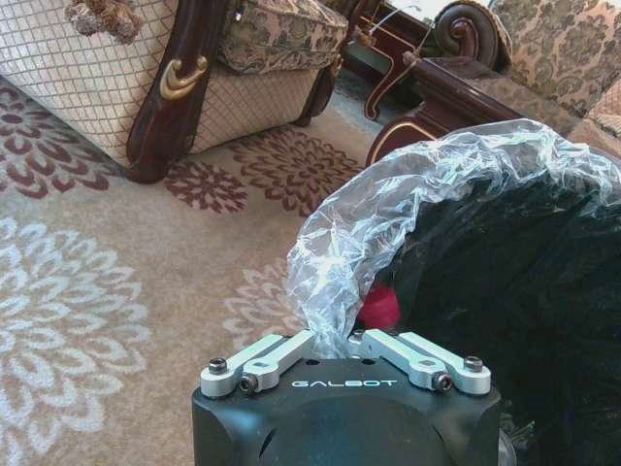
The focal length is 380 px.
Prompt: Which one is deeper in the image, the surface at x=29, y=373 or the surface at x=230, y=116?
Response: The surface at x=230, y=116

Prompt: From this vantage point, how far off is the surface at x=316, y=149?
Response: 1.485m

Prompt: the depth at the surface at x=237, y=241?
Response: 0.900m

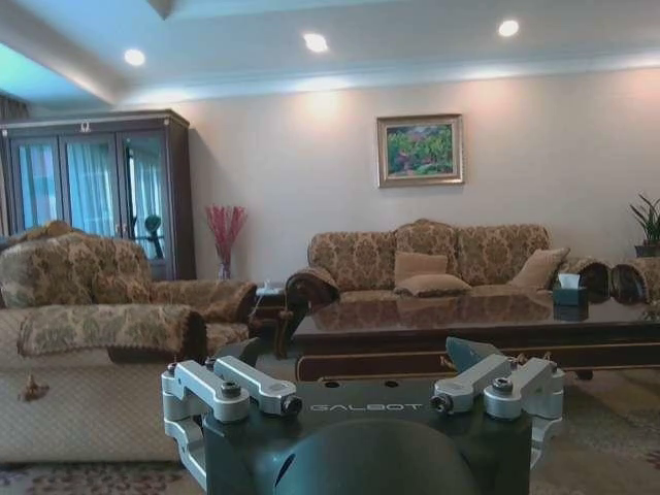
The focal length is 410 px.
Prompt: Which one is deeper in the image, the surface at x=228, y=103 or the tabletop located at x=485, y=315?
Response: The surface at x=228, y=103

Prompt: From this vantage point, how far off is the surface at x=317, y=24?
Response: 3.086m

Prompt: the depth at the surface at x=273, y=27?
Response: 3.091m

